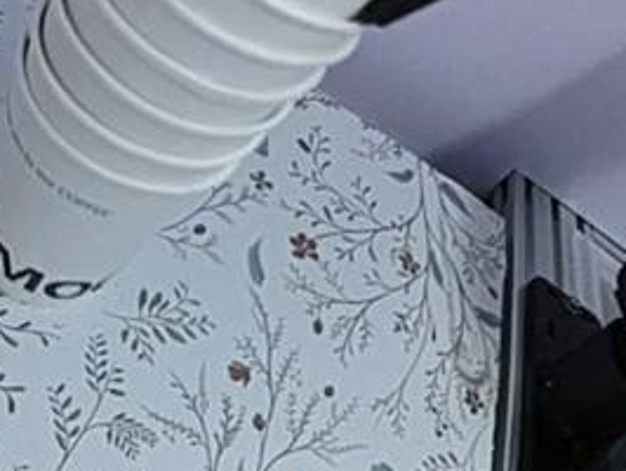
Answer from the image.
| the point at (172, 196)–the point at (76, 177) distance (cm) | 3.2 |
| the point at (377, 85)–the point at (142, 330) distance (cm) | 32.4 |
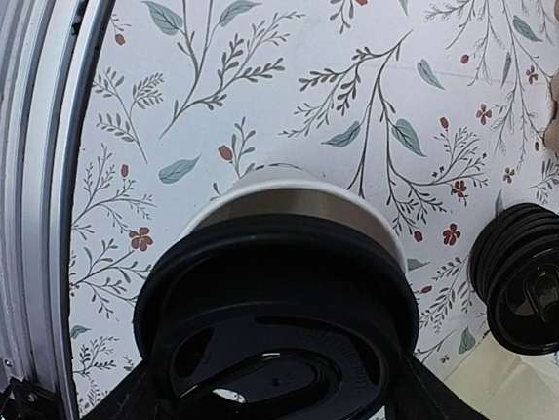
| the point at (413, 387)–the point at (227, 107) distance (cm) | 17.7 |
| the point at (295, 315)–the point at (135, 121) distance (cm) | 17.7 |
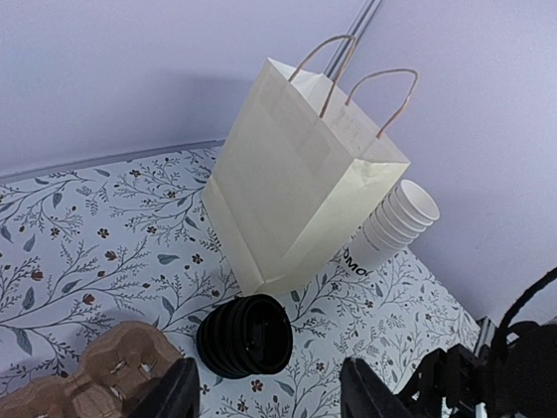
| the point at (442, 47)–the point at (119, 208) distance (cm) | 75.2 |
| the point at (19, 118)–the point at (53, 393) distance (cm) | 36.9 |
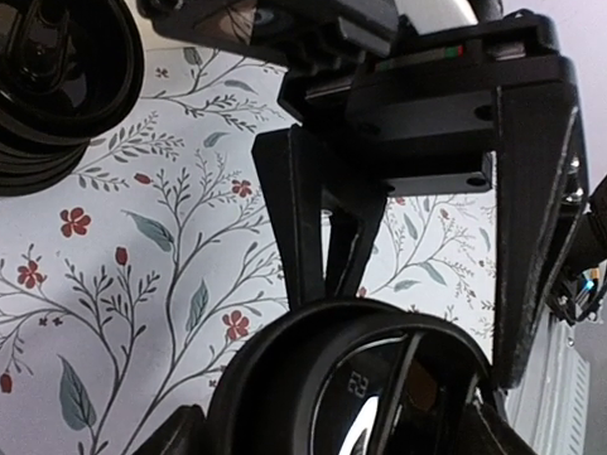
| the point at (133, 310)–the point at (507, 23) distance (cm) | 18.6 |
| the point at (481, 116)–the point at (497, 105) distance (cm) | 1.3 |
